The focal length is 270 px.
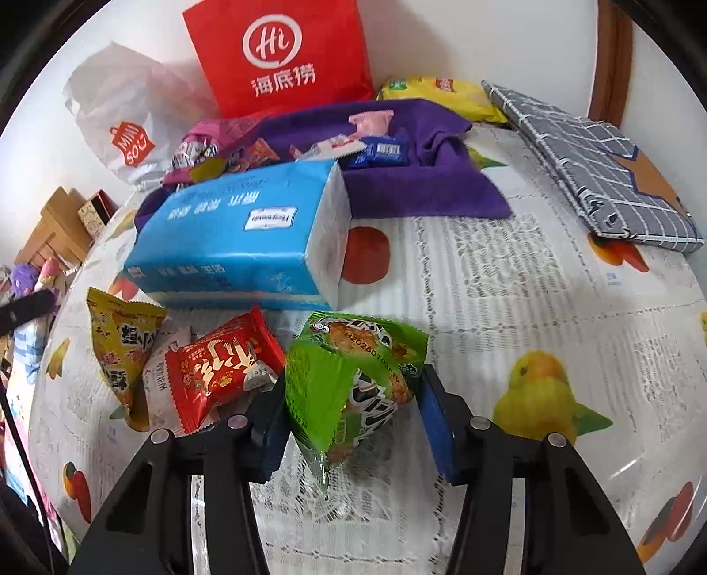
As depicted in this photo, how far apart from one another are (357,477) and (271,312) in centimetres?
10.9

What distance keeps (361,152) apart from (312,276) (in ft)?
0.546

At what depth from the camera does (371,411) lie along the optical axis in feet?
0.280

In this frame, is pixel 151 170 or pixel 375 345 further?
pixel 151 170

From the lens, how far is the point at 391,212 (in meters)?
0.195

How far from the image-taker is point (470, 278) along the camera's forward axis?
0.159 meters

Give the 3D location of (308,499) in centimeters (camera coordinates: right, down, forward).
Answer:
(-2.3, 9.1, 10.0)

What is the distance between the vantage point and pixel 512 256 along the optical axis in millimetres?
163

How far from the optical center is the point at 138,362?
0.468 ft

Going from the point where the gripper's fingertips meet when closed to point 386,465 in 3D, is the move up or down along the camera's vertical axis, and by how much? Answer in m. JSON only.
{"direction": "down", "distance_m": 0.038}

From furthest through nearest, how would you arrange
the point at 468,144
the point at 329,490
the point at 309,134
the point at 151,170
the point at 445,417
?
the point at 151,170, the point at 309,134, the point at 468,144, the point at 329,490, the point at 445,417

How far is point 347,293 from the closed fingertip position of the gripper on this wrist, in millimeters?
56

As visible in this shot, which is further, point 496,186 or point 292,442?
point 496,186

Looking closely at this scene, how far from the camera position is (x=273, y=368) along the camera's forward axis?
13.3 cm

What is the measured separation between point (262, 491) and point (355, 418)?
0.245 ft

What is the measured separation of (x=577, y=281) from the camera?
0.466ft

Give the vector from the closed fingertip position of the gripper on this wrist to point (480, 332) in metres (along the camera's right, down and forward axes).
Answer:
(0.066, -0.019, 0.010)

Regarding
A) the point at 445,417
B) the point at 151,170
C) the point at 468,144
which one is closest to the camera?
the point at 445,417

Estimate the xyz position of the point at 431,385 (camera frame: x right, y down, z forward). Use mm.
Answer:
(27, 31, 95)

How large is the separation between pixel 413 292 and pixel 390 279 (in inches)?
0.67

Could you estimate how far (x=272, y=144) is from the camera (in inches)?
12.34

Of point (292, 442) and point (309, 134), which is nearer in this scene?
point (292, 442)

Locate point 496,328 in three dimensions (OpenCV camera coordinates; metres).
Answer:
(0.077, 0.015, 0.138)

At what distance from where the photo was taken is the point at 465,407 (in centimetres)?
8.3

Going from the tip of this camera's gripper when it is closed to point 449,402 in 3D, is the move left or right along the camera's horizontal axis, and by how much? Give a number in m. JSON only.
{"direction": "right", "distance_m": 0.030}

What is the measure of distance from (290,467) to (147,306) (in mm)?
156

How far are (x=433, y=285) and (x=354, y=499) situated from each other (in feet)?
0.409
